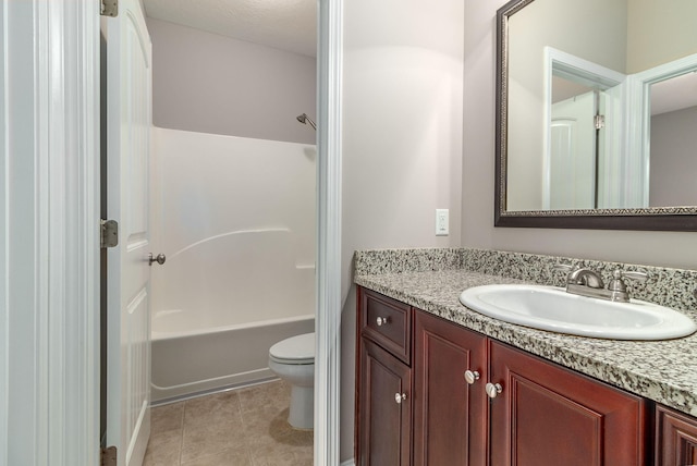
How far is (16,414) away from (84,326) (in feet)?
0.81

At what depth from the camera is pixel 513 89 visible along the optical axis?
1.29 metres

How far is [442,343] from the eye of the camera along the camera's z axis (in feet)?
2.87

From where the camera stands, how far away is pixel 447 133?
1.49m

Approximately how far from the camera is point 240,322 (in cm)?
262

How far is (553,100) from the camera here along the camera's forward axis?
1.18 m

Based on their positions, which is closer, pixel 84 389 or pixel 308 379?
pixel 84 389

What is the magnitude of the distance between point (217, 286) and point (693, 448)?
8.56 ft

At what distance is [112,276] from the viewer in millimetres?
1070

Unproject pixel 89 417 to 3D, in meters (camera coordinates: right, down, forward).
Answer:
(-0.81, 0.58, 0.99)

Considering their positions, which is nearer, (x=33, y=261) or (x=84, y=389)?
(x=33, y=261)

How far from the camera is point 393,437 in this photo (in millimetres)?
1084

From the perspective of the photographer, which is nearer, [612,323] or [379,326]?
[612,323]

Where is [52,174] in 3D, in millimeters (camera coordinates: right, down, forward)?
(-776, -153, 831)

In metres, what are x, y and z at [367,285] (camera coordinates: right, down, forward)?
(0.07, 0.20, 1.21)

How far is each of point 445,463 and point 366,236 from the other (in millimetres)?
793

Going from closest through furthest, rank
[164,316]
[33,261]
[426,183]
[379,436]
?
[33,261] → [379,436] → [426,183] → [164,316]

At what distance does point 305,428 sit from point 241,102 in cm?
238

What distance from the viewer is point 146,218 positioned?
1.49 m

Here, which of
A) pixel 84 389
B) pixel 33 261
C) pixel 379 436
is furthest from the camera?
pixel 379 436

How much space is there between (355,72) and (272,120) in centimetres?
160

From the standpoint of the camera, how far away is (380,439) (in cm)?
116

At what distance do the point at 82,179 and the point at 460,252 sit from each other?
1.46 metres
